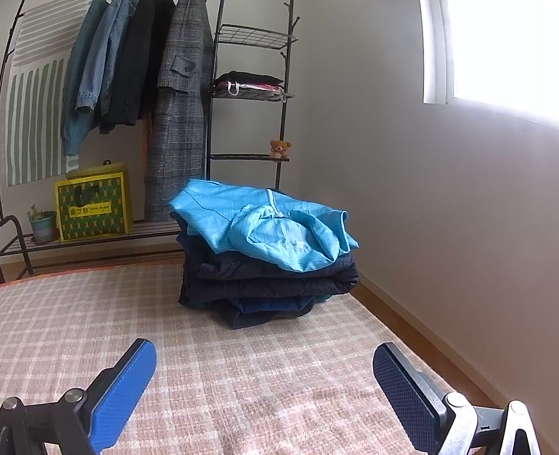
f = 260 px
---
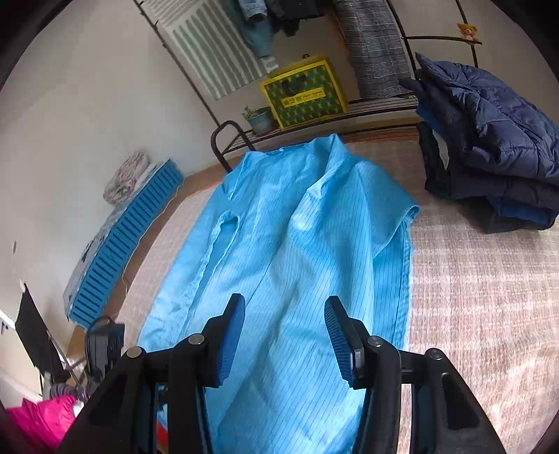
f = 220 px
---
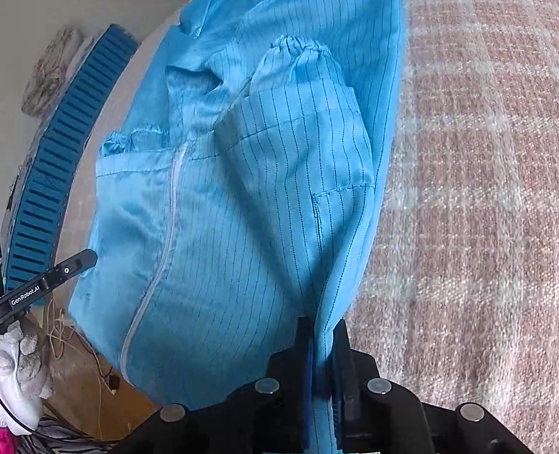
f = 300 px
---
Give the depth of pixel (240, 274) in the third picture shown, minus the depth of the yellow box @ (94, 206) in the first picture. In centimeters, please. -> -70.9
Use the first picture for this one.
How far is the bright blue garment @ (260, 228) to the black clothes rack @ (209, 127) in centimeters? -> 80.8
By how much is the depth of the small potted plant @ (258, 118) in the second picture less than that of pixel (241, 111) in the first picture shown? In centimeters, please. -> 45.4
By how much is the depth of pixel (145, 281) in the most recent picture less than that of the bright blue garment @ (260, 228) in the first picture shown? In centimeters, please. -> 23.2
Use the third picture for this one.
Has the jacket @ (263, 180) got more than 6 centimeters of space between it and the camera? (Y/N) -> Y
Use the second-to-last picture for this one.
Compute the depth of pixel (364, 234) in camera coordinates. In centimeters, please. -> 24.1
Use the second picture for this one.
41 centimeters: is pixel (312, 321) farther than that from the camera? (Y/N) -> N
